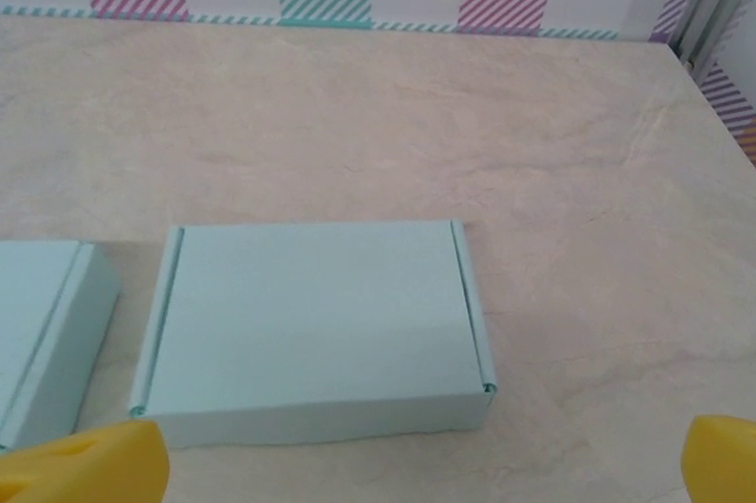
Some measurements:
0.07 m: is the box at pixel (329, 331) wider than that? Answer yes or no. Yes.
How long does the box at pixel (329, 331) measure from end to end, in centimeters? ~15.2 cm.
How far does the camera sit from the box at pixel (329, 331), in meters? ~0.236 m.
